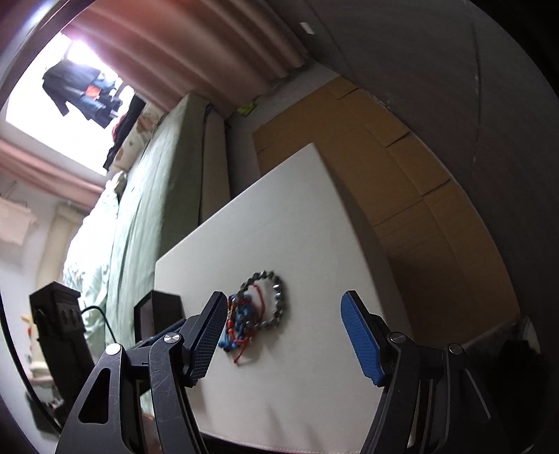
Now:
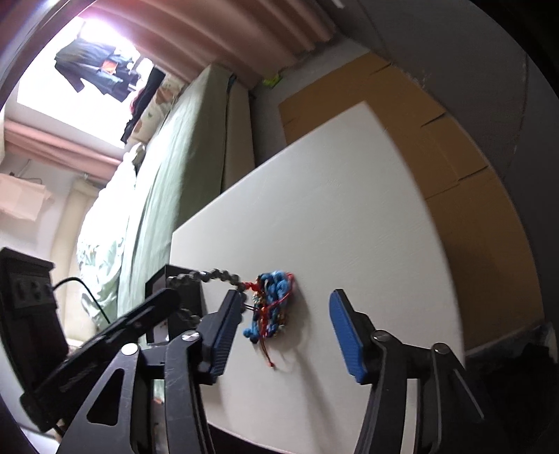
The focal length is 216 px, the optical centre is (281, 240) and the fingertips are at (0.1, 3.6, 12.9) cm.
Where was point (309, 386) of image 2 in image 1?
[289, 389]
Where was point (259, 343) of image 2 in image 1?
[232, 352]
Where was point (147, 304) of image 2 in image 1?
[136, 328]
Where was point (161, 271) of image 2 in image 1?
[147, 296]
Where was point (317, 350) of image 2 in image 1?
[295, 357]
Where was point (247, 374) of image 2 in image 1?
[226, 380]
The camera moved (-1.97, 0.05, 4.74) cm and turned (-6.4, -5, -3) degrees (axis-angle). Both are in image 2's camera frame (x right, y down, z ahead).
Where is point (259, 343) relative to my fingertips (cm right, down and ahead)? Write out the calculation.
Same point in image 1: (232, 352)
Lens distortion: too large to triangulate
Estimated depth ≈ 20.8 cm
Right of the camera ≈ -2.3 cm
Down from the camera ≈ 10.9 cm
From the fingertips = (right, down, depth) − fingertips = (-2.3, 10.9, 20.8) − (0.1, 3.6, 12.9) = (-2.4, 7.3, 7.9) cm
Between the fingers? no
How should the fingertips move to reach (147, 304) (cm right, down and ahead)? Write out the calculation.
Same point in image 1: (136, 328)
Lens distortion: too large to triangulate
Estimated depth ≈ 12.5 cm
Right of the camera ≈ -9.4 cm
Down from the camera ≈ 4.5 cm
From the fingertips = (right, down, depth) − fingertips = (-9.4, 4.5, 12.5) − (0.1, 3.6, 12.9) = (-9.5, 0.9, -0.4) cm
Between the fingers? no
